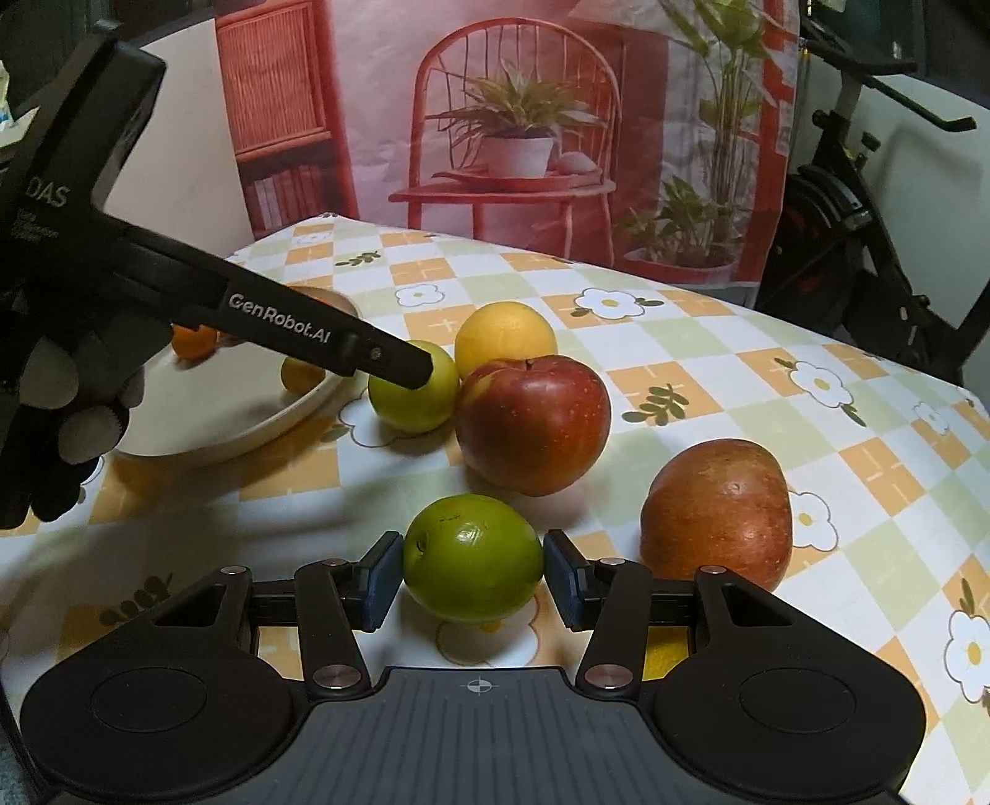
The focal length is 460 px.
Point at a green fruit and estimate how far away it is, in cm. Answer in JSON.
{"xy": [472, 557], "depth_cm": 12.1}
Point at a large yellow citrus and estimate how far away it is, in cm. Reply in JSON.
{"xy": [510, 330], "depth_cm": 22.3}
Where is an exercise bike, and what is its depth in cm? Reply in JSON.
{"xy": [820, 283], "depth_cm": 91.1}
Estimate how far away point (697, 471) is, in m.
0.144
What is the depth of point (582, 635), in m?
0.158
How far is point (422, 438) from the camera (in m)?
0.243
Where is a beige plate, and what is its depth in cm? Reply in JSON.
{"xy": [208, 412], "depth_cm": 26.0}
